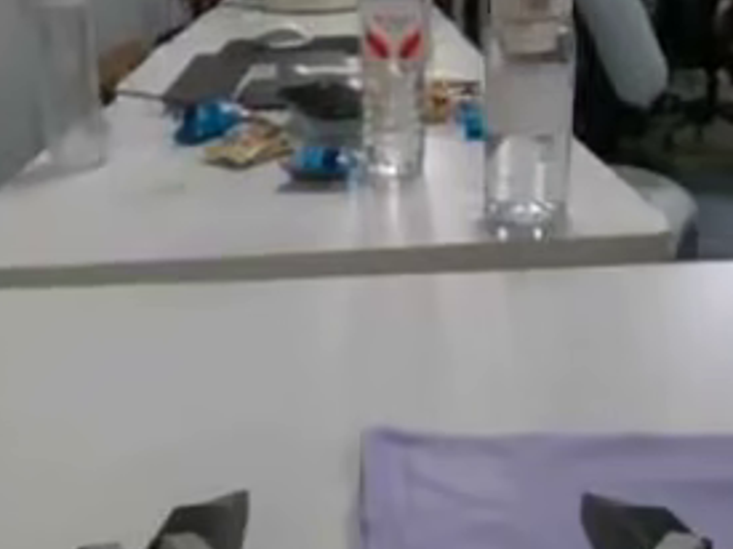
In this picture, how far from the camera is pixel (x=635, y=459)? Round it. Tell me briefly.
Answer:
About 41 cm.
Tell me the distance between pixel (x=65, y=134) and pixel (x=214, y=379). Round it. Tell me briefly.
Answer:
It's about 50 cm.
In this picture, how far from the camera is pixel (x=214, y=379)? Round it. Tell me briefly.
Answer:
49 cm.
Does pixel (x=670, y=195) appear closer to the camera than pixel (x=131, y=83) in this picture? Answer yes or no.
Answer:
No.
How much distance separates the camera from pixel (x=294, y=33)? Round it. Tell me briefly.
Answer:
I'd say 161 cm.
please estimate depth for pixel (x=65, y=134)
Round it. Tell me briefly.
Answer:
Depth: 89 cm.
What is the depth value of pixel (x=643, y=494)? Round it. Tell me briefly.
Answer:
It's about 38 cm away.
